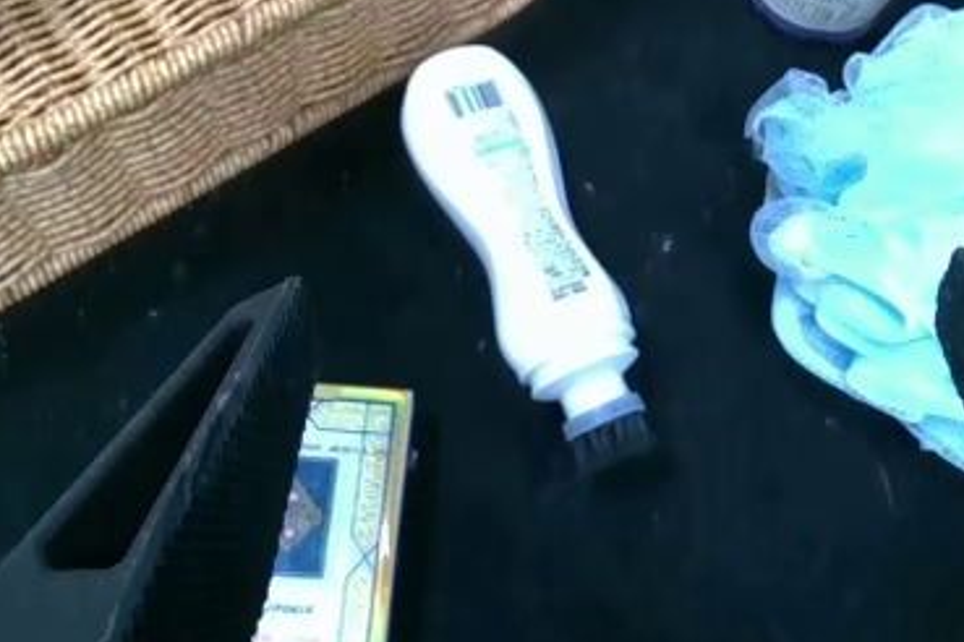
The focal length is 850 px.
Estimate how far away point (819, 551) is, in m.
0.279
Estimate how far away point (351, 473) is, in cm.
25.0
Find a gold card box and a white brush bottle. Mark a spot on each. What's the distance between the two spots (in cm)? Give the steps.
Gold card box: at (327, 549), depth ≈ 24.2 cm
White brush bottle: at (521, 249), depth ≈ 26.6 cm
Gap across the image ≈ 10.4 cm
Depth gap = 26.6 - 24.2 = 2.4 cm
Distance = √(gap across the image² + depth gap²) = √(10.4² + 2.4²) = 10.7 cm
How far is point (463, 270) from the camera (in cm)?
29.8
